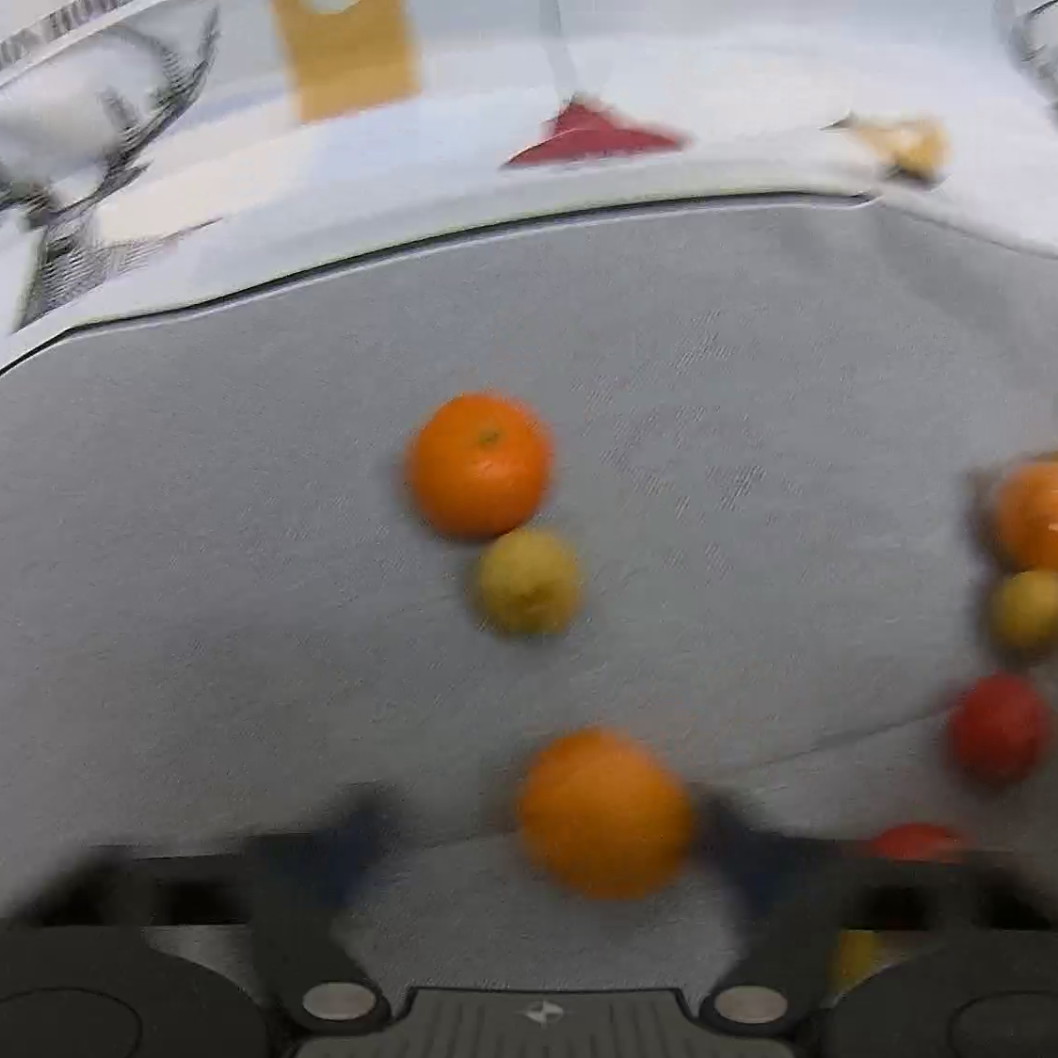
Q1. i need the depth for the red fruit near <999, 729>
In cm, please. Number only.
A1. 15.3

Q2. Tell me the distance between the camera and the orange. In cm, please. Number only.
A2. 13.1

Q3. What's the actual width across the yellow-green fruit near <528, 581> in cm? Number only.
A3. 2.6

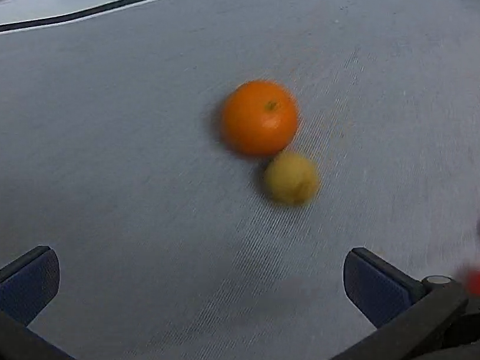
Q4. i need the depth for the yellow-green fruit
In cm, please. Number only.
A4. 19.9

Q5. Tell me the distance between the camera and the bare orange. In cm, please. Number only.
A5. 20.2

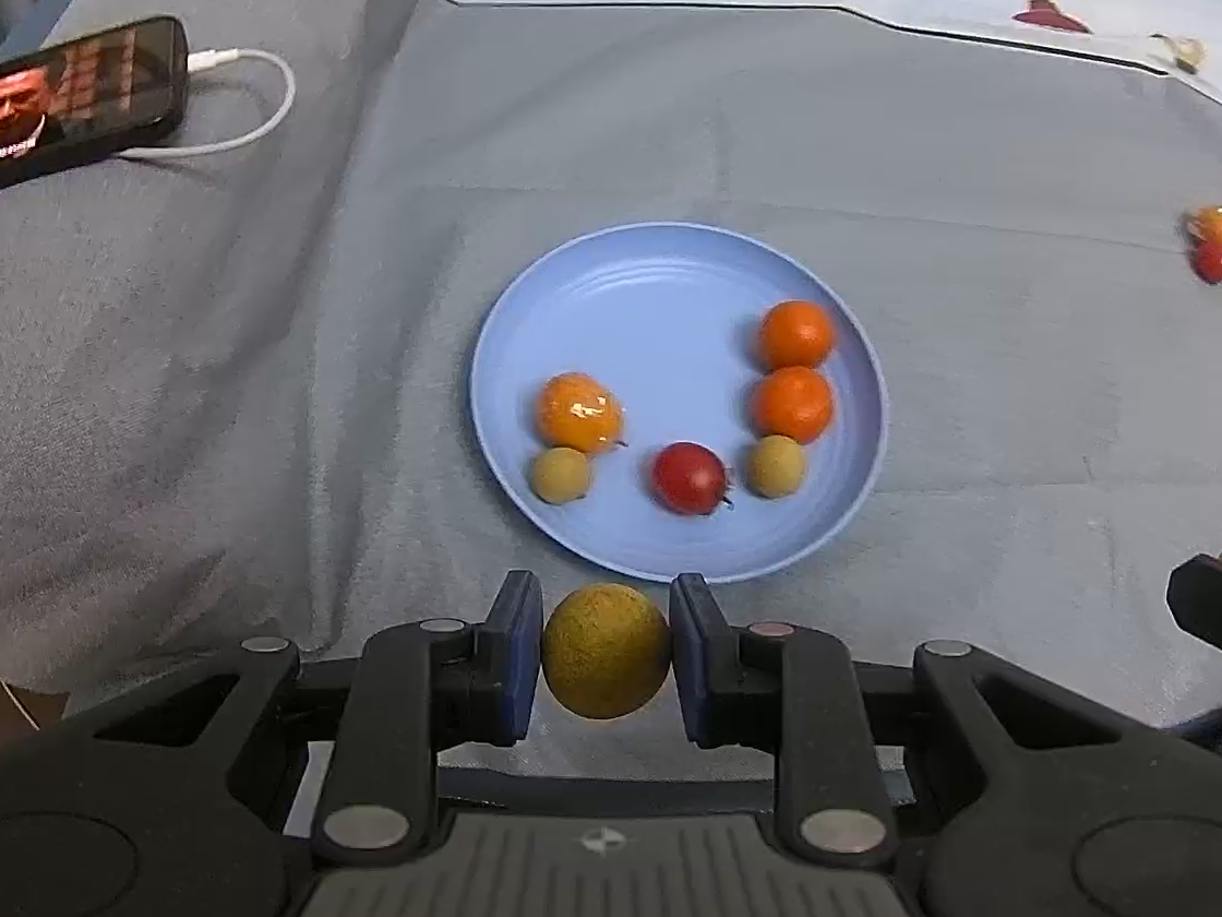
Q6. i need the depth for the yellow-brown fruit near <606, 650>
In cm, please. Number only.
A6. 12.6

Q7. Tell me the distance between the camera and the light blue plate. In cm, please. Number only.
A7. 41.4

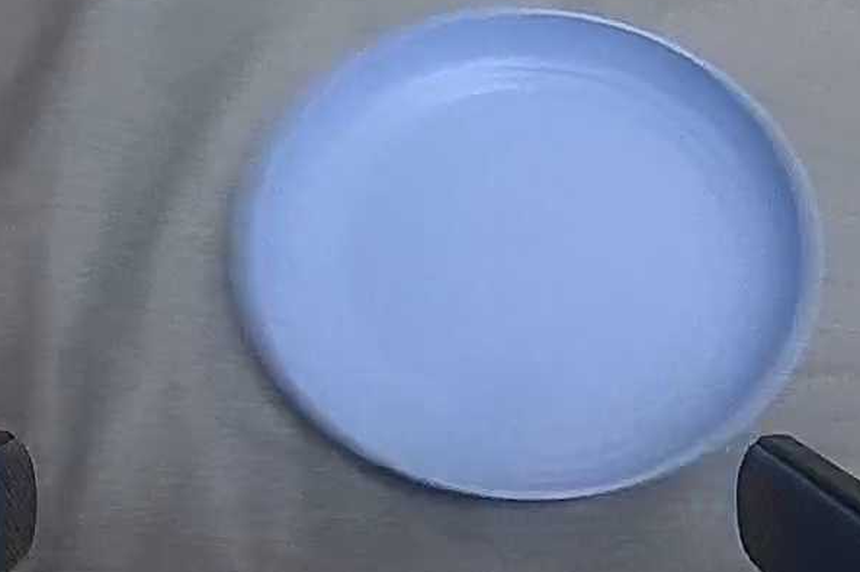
Q8. i need the depth for the empty blue plate
In cm, please. Number only.
A8. 37.0

